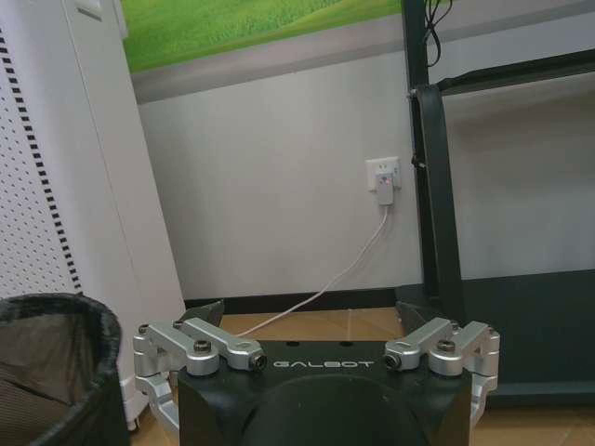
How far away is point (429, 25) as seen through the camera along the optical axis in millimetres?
727

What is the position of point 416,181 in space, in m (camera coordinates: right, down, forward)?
(0.293, -0.108, 0.863)

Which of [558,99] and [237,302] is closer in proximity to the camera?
[558,99]

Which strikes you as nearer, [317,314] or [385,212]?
[385,212]

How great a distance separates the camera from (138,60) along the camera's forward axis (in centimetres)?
102.9

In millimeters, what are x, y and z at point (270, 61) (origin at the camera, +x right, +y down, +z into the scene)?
(-61, -442, 968)

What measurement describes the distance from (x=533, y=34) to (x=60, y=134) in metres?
1.022

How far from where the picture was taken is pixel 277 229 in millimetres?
1093

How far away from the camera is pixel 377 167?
98.4 cm

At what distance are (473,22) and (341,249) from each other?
2.169ft

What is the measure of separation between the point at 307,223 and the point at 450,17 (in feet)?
2.078

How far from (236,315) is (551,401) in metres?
0.846

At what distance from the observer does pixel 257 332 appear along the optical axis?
106.5 centimetres

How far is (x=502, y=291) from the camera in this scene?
0.898 metres

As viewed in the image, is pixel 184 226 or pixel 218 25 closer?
pixel 218 25

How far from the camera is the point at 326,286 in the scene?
1.108 metres

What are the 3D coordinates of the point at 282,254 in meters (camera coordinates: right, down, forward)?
(-0.032, 0.083, 1.112)

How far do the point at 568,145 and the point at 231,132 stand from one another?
875 millimetres

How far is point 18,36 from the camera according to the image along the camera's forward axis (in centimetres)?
53.9

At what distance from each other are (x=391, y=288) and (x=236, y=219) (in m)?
0.507

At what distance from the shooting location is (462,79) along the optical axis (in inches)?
24.82
